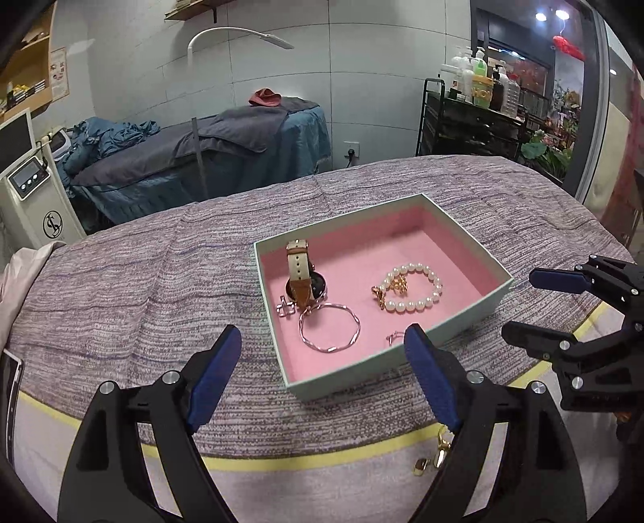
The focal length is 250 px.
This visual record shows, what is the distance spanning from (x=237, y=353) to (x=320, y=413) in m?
0.098

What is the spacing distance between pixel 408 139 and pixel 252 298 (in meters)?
1.307

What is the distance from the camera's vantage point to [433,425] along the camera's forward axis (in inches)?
5.56

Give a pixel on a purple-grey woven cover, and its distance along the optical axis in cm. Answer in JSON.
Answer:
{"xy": [161, 282], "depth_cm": 25.8}

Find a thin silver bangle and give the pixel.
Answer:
[330, 328]

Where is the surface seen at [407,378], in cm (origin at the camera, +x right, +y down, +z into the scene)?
(6.9, 9.5, 17.4)

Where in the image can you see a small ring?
(393, 337)

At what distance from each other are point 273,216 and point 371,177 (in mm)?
182

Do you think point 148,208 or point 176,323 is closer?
point 176,323

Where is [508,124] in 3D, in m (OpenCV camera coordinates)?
(0.677, -0.488, 0.600)

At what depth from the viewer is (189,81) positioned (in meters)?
1.149

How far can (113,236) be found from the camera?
1.143ft

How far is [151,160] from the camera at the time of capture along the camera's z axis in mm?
785

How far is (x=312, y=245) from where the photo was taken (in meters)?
0.264

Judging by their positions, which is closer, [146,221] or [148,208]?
[146,221]

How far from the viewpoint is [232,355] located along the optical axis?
0.103 m

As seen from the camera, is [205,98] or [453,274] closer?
[453,274]

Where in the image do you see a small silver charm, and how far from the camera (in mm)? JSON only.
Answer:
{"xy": [285, 309], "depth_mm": 232}

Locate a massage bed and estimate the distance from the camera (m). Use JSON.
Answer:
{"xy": [242, 141], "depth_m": 0.695}

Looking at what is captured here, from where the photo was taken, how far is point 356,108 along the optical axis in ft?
3.778

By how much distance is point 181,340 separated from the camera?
0.673 ft

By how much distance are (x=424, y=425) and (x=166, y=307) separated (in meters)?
0.278
